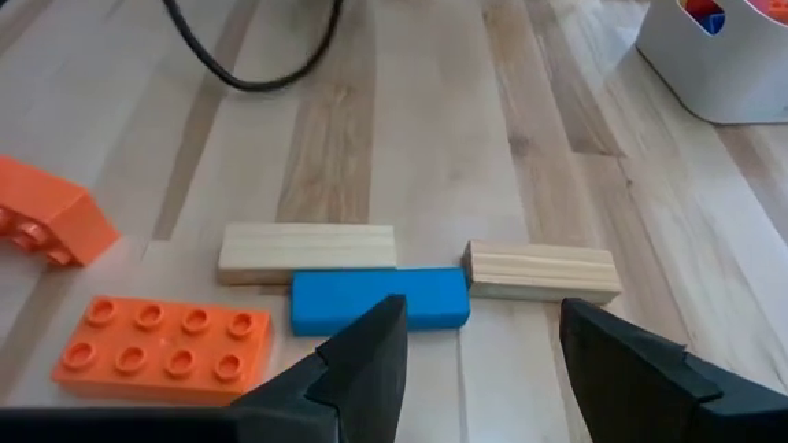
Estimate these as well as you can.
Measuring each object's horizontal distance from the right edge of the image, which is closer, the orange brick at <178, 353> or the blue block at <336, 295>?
the blue block
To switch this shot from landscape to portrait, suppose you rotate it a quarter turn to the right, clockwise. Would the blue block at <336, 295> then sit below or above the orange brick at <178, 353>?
below
